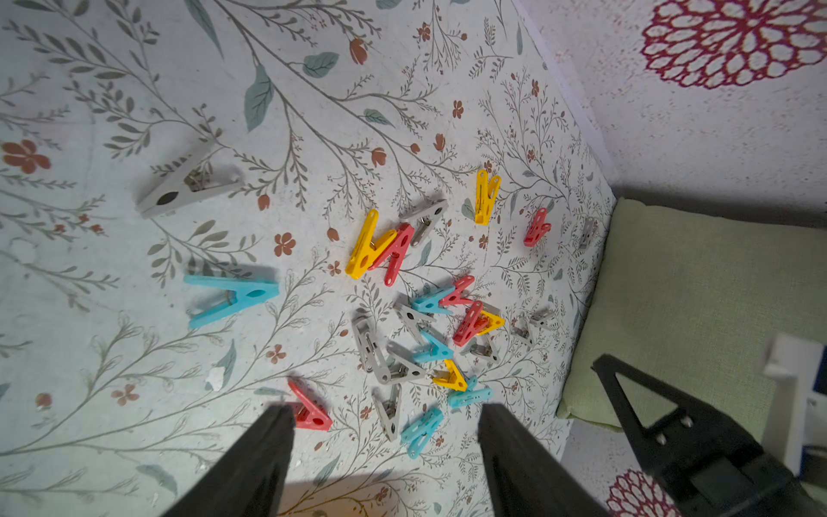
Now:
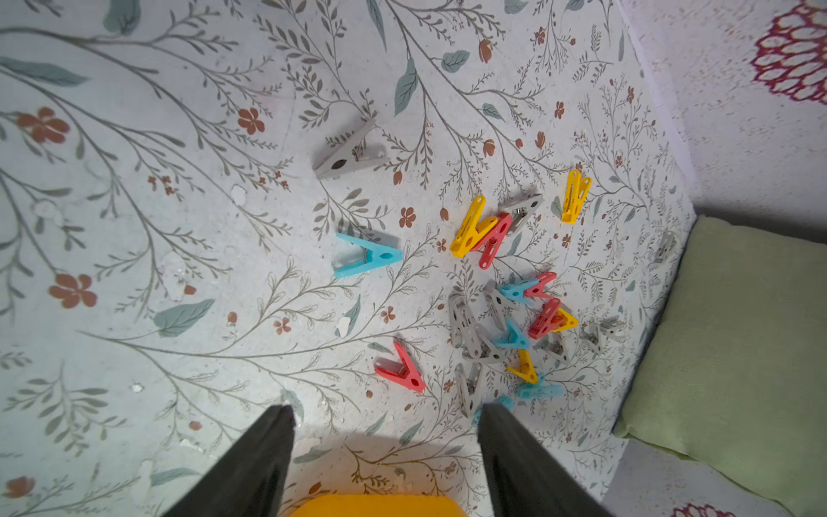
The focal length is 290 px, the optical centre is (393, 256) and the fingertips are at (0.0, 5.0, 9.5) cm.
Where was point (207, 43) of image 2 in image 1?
out of view
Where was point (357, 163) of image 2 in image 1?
[198, 193]
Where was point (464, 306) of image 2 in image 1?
[369, 329]
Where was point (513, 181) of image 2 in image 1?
[413, 189]
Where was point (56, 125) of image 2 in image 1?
out of view
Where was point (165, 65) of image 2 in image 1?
out of view
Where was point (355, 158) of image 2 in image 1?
[192, 188]
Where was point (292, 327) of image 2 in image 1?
[140, 393]
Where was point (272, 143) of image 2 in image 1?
[68, 181]
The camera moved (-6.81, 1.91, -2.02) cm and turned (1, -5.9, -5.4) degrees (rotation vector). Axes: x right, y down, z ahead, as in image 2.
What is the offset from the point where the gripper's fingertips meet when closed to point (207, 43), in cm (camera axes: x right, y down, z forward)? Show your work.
In image 1: out of view, so can't triangulate
Estimated depth ~ 15.2 cm
Right of the camera ~ -9.8 cm
Down from the camera ~ -10.5 cm
Offset = (right, down, depth) - fingertips = (-9.8, -10.5, 15.2) - (0.0, 5.0, 9.5) = (-9.8, -15.5, 5.7) cm
Would the fingertips close on that exact spot? no
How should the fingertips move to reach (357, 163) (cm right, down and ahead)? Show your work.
In image 1: (198, 193)
Lens distortion: small
Corrected for the turn = (198, 193) rotated by (-1, 5.9, 5.4) degrees = (245, 186)
Shift in x = 245 - 357 = -112 px
Pixels from centre = 245 - 393 = -148 px
Depth = (focal length * move right - pixels from centre * move ahead) / shift = (290 * (-6.81) - (-148) * (-2.02)) / (-112) = (-1974.9 - 298.96) / (-112) = -2273.86 / (-112) = 20.3 cm
Right of the camera ~ -2.5 cm
Down from the camera ~ -6.1 cm
Offset = (right, down, depth) - fingertips = (-2.5, -6.1, 20.3) - (0.0, 5.0, 9.5) = (-2.5, -11.1, 10.8) cm
Would the fingertips close on that exact spot? no
